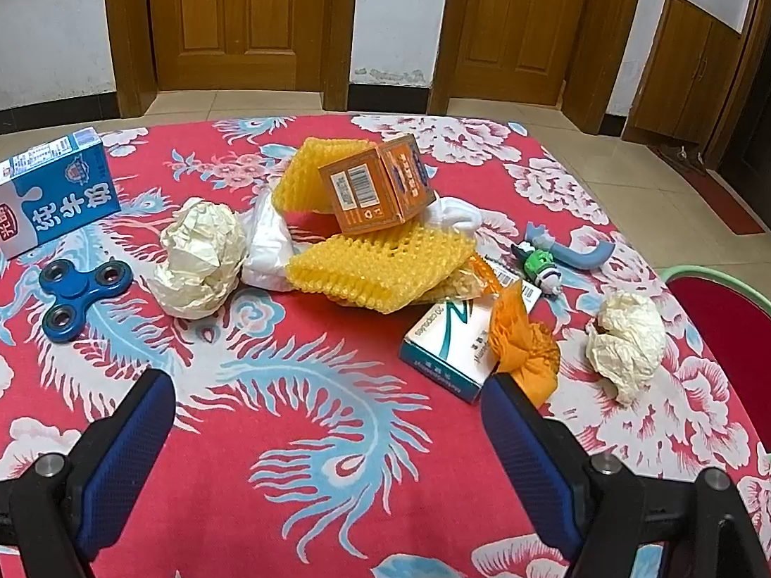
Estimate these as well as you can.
Tell me if the orange box would slide into a 3 centimetres opening without touching the sides. Return JSON.
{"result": false}
Next, the distance between the blue milk carton at (51, 190) and the red flowered cloth at (329, 533). Give it in cm. Return JSON.
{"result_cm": 28.9}
which one is more distant the blue milk carton at (51, 190) or the orange box
Return JSON.
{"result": "blue milk carton"}
